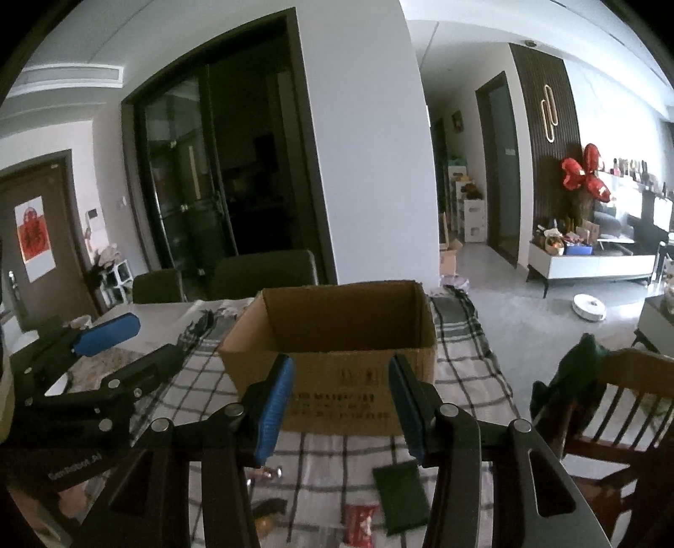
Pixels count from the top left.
Let me know the depth of the surface at (238, 418). A rough figure will do.
Answer:
7 cm
Measure how far the surface at (238, 418) and the surface at (305, 245) are from each other. A rough figure will do.
Answer:
156 cm
farther from camera: the surface at (227, 368) than the surface at (305, 245)?
Answer:
nope
How far back from the lens is the surface at (185, 218)? A rough figure will do.
Answer:
159 cm
i need the depth for the surface at (329, 226)
A rough figure will do.
Answer:
137 cm
How far is the surface at (185, 218) to the surface at (456, 325)? A rough figure will do.
Answer:
186 cm
